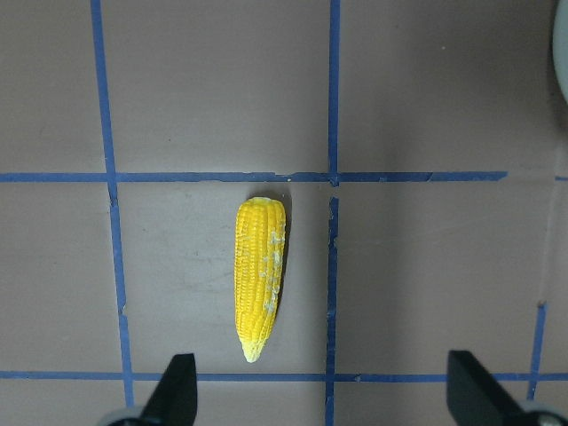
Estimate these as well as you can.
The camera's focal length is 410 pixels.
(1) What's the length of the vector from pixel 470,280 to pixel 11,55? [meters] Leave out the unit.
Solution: 0.542
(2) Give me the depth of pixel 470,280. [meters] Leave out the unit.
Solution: 0.460
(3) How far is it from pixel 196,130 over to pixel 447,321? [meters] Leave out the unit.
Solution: 0.352
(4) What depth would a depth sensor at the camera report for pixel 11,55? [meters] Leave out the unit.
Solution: 0.415
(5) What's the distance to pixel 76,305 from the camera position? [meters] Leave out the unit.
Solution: 0.470
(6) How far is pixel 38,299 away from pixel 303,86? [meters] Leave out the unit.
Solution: 0.382
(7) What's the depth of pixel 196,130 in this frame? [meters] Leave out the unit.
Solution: 0.429
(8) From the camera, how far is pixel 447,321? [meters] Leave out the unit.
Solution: 0.470
